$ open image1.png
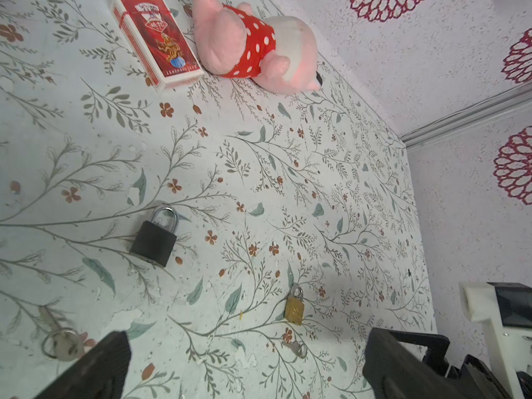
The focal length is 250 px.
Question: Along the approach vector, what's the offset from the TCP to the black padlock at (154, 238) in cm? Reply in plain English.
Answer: Approximately 12.3 cm.

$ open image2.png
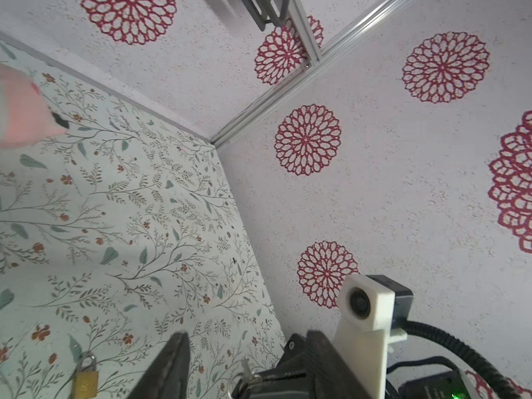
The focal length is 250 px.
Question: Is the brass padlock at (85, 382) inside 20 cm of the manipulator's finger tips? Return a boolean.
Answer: False

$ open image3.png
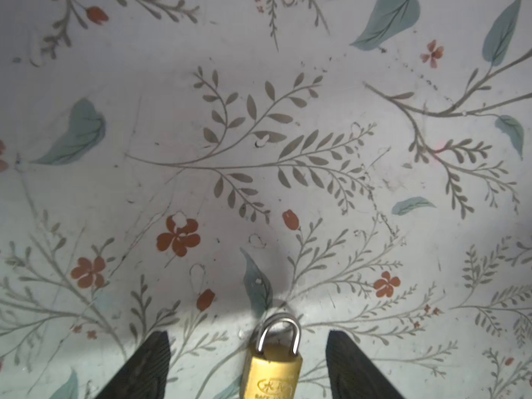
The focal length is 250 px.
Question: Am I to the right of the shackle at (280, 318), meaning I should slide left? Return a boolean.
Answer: False

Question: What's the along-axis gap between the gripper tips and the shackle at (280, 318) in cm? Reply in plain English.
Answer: Something like 2.0 cm.

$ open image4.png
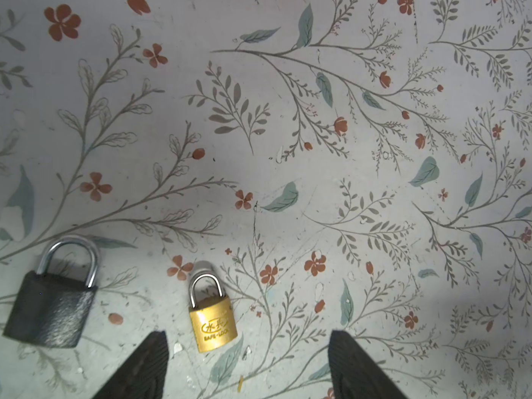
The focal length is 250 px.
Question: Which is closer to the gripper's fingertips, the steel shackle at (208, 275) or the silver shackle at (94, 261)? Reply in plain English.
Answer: The steel shackle is nearest.

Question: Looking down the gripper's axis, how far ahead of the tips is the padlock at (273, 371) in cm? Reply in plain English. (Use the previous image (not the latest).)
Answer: 0.6 cm from the fingertips.

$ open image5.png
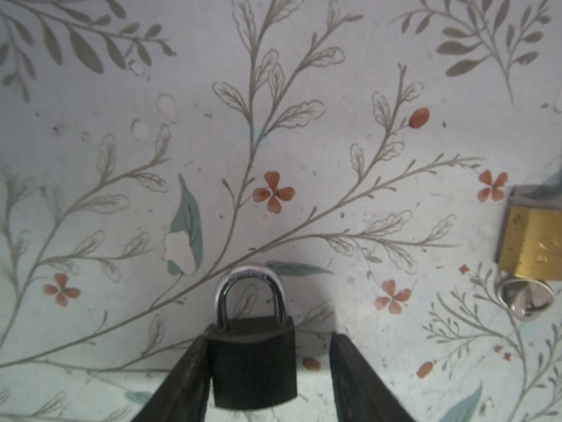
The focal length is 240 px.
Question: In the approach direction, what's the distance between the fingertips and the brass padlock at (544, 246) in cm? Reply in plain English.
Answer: Still 0.9 cm.

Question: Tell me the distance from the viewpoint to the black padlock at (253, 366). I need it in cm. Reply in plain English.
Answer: Roughly 8.2 cm from the viewpoint.

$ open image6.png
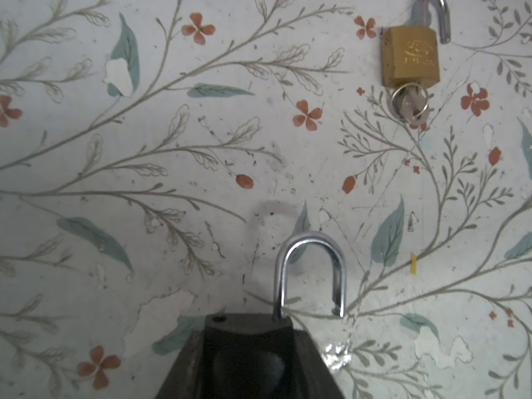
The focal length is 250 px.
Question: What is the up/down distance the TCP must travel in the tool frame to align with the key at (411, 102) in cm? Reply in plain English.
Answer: Jog 7.2 cm up.

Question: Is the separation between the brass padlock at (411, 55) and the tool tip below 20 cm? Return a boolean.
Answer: True

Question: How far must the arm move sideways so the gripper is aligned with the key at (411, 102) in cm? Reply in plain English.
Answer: Just about 8.4 cm right.

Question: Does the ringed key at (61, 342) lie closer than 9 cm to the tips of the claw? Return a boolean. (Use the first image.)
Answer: False

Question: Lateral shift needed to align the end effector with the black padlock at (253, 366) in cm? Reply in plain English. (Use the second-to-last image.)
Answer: Looks like 0.6 cm left.

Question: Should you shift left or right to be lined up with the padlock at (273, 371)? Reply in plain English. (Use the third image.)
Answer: That's right.

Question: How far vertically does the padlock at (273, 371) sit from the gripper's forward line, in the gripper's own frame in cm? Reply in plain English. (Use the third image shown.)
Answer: It's 2.4 cm down.

